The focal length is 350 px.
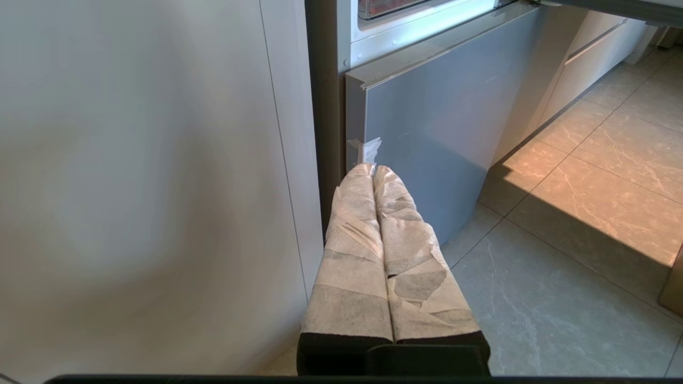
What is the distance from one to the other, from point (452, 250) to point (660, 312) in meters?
0.65

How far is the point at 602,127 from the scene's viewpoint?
1770mm

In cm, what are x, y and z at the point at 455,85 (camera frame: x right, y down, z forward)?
(22.9, -21.6, 68.8)

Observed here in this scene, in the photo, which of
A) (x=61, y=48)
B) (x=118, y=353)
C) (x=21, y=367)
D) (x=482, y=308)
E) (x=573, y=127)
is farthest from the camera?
(x=573, y=127)

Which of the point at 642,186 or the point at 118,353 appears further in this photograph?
the point at 642,186

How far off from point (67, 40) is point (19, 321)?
0.33 metres

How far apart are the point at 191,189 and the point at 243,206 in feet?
0.35

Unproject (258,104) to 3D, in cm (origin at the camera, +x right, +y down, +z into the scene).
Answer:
(-11.2, -12.5, 48.5)

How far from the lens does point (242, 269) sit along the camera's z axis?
659 millimetres

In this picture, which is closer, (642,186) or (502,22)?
(502,22)

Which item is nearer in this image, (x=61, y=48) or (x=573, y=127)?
(x=61, y=48)

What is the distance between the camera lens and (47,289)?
0.41 m

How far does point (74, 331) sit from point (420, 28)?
71.2cm

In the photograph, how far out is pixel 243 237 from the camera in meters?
0.61

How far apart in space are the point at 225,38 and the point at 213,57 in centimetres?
2.5

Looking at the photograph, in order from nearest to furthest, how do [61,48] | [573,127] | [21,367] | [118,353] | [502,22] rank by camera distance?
[61,48] < [21,367] < [118,353] < [502,22] < [573,127]

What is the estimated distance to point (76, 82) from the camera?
1.063 ft

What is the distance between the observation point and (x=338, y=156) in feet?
2.13

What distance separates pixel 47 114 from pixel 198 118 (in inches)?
5.74

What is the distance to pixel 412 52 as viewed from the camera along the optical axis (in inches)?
23.67

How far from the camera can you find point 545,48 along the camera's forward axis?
3.732 ft

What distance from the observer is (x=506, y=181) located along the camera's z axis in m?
1.51

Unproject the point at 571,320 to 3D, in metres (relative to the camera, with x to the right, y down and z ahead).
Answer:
(0.721, 0.392, 1.078)
